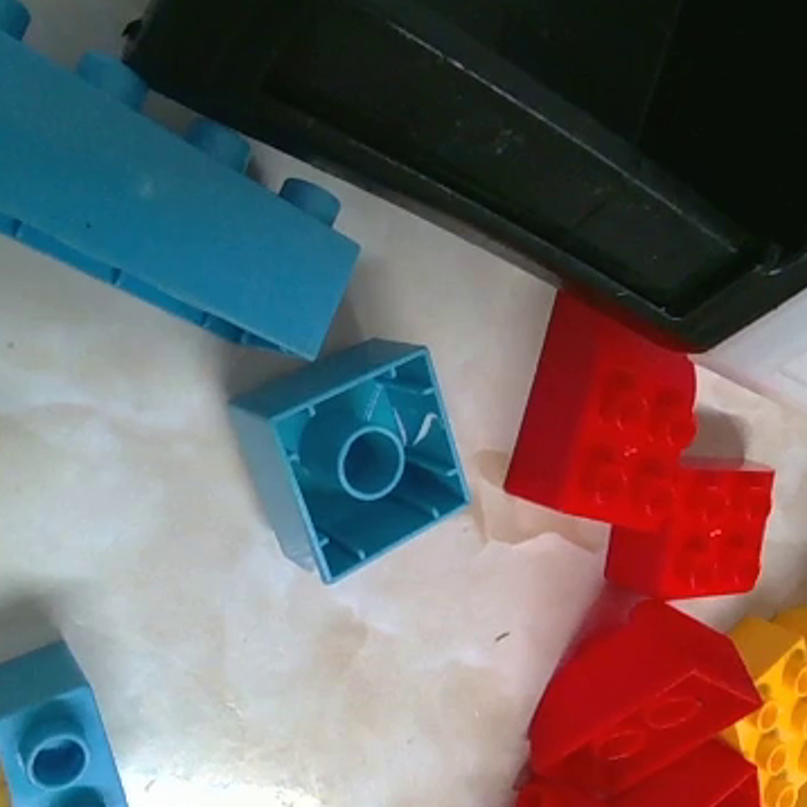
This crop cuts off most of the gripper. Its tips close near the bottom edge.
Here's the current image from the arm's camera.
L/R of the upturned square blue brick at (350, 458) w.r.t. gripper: left
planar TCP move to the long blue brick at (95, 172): left by 4 cm, then up by 6 cm
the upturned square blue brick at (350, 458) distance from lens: 16 cm
